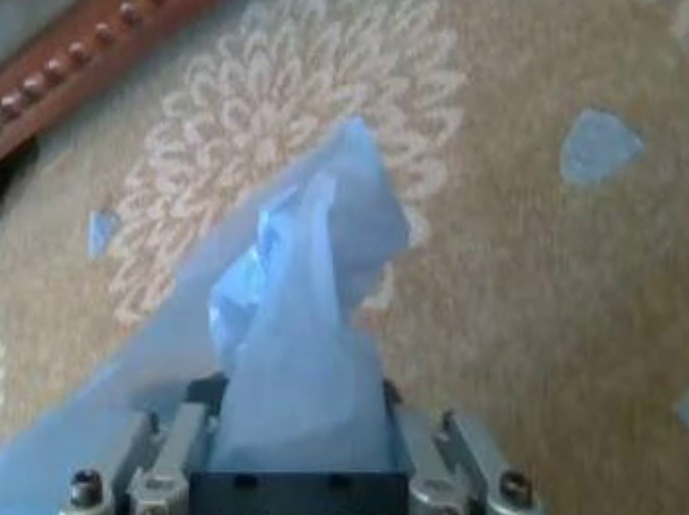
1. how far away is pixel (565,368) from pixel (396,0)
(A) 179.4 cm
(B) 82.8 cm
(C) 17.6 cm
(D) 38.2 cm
D
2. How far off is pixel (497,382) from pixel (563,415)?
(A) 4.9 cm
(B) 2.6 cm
A
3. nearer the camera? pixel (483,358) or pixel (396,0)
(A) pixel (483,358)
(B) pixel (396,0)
A
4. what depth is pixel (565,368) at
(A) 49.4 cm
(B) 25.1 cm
A
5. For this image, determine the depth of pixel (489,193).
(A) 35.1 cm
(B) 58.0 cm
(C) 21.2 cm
B
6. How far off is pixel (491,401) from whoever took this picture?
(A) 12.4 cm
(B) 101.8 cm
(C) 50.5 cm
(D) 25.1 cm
C
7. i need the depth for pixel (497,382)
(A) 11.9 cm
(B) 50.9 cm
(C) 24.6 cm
B
